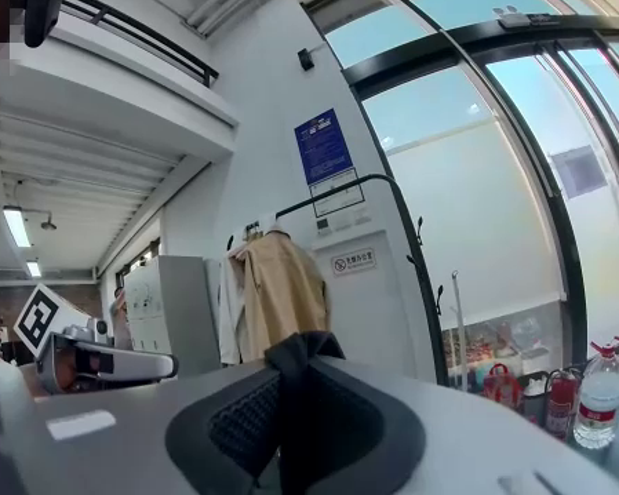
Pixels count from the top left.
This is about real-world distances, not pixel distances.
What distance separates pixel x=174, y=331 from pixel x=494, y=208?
2.41 m
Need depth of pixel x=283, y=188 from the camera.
1.41 m
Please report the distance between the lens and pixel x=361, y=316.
1.13 m
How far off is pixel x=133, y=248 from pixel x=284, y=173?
3.33 m
